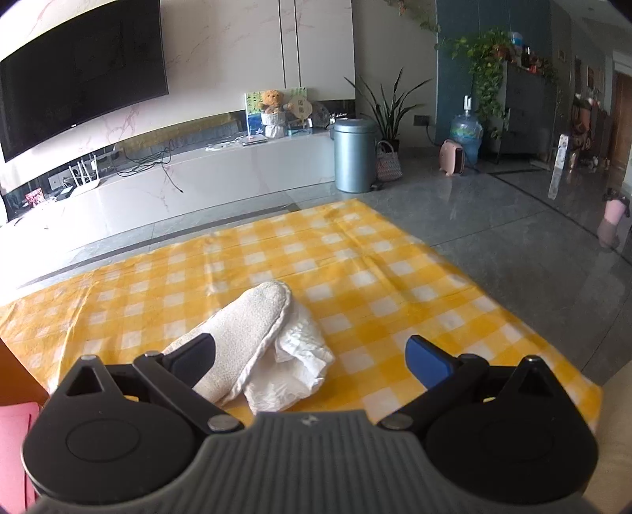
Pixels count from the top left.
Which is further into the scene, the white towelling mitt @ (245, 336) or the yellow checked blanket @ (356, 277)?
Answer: the yellow checked blanket
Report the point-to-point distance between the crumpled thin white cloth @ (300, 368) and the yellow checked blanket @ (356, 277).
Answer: 7 inches
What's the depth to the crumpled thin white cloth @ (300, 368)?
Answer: 9 inches
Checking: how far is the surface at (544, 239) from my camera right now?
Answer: 44 inches
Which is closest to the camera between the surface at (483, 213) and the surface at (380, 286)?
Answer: the surface at (380, 286)
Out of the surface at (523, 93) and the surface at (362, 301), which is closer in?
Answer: the surface at (362, 301)
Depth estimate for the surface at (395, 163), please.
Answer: 65 inches
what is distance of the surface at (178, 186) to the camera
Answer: 55 inches
